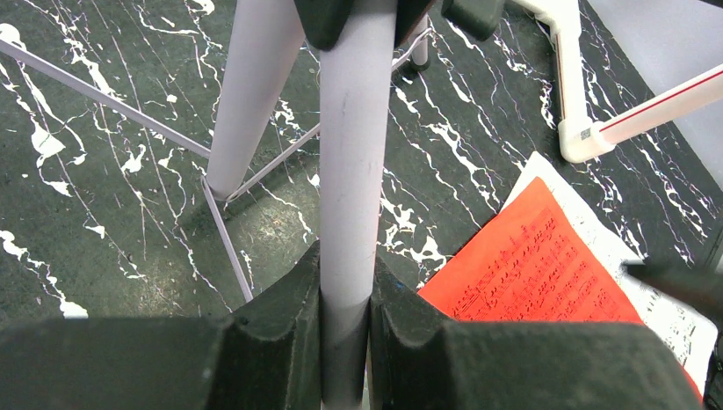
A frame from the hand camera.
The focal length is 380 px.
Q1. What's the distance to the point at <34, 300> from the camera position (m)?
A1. Close to 0.201 m.

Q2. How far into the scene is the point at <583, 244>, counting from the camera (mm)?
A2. Approximately 405 mm.

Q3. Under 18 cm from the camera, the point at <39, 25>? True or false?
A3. false

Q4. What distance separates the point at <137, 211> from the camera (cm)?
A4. Depth: 23.5 cm.

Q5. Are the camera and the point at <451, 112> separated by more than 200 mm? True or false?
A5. true

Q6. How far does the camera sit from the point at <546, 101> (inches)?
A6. Depth: 17.8 in.

